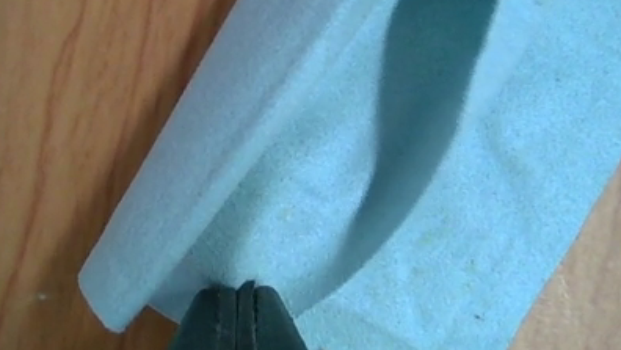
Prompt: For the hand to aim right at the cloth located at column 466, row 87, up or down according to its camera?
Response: Up

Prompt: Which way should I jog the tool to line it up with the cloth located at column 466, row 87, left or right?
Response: Right

